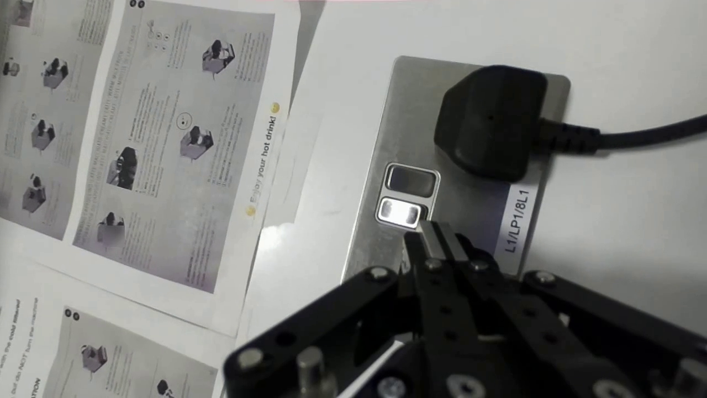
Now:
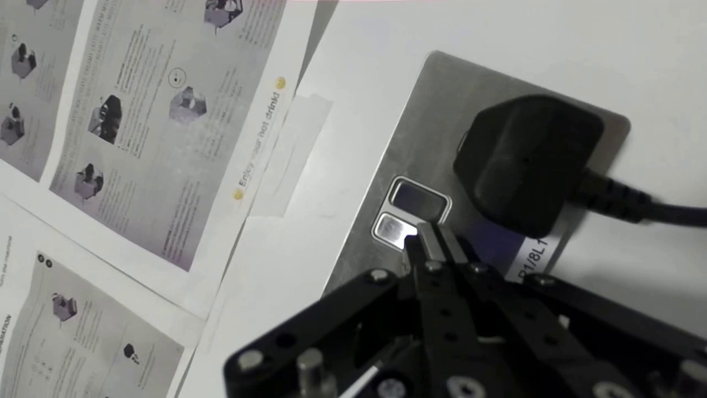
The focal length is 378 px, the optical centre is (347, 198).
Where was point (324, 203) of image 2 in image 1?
[329, 201]
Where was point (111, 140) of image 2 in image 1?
[129, 186]
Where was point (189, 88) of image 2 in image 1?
[195, 127]
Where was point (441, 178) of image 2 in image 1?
[427, 157]
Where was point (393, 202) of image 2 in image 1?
[390, 186]
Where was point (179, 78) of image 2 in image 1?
[186, 120]
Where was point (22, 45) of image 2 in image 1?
[41, 121]
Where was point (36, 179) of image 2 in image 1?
[59, 238]
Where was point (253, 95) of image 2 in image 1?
[253, 122]
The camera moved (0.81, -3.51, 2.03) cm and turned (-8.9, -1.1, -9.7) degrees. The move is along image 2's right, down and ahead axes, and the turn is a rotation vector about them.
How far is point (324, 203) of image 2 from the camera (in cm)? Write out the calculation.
Same point in image 1: (329, 201)
Lens distortion: small
Without the rotation = (329, 201) rotated by (8.9, 1.1, 9.7) degrees = (341, 140)
Parallax in y = 140 - 203 = -63 px
Pixels from centre = 140 - 198 = -58 px
Depth = (focal length · move down - pixels from centre · move ahead) / parallax = (378 · (-3.51) - (-58) · 2.03) / (-63) = (-1326.78 - (-117.74)) / (-63) = -1209.04 / (-63) = 19.2 cm
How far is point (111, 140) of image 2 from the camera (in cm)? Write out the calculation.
Same point in image 1: (129, 186)
Lens distortion: small
Without the rotation = (129, 186) rotated by (8.9, 1.1, 9.7) degrees = (143, 90)
Parallax in y = 90 - 140 = -50 px
Pixels from centre = 90 - 198 = -108 px
Depth = (focal length · move down - pixels from centre · move ahead) / parallax = (378 · (-3.51) - (-108) · 2.03) / (-50) = (-1326.78 - (-219.24)) / (-50) = -1107.54 / (-50) = 22.2 cm
